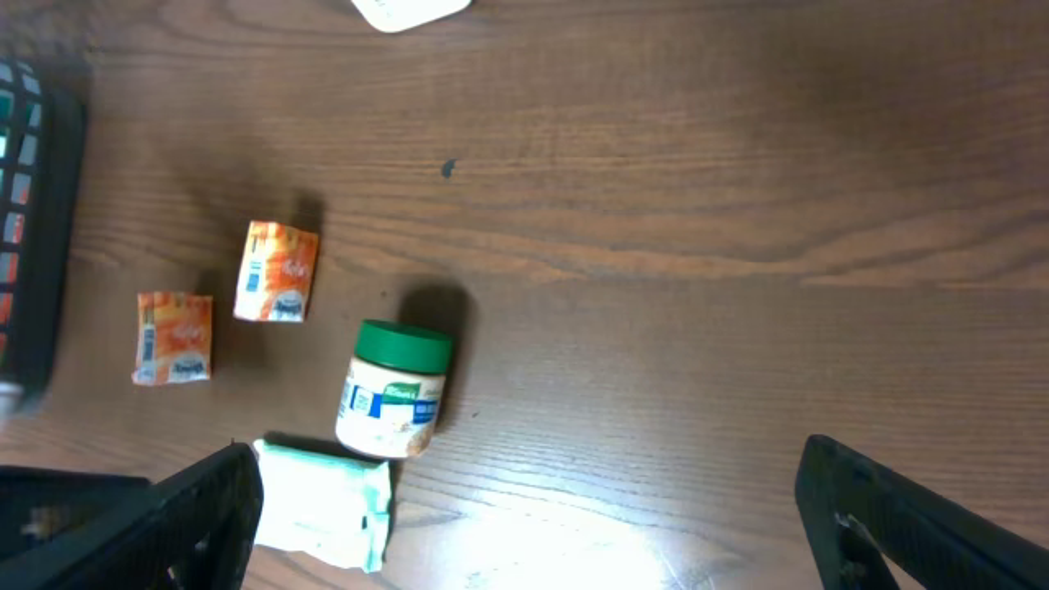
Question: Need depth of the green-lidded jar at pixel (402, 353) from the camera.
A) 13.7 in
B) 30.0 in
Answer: A)

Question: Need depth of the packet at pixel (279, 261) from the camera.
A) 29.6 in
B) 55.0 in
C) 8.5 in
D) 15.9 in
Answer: D)

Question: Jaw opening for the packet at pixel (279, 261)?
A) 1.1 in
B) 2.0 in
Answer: B)

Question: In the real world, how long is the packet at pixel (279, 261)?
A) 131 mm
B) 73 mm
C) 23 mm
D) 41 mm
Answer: B)

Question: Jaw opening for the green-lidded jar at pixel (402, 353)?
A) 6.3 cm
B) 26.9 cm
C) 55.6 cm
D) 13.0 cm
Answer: A)

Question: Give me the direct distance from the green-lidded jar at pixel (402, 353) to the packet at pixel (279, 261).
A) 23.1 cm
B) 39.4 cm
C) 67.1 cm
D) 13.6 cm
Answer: D)

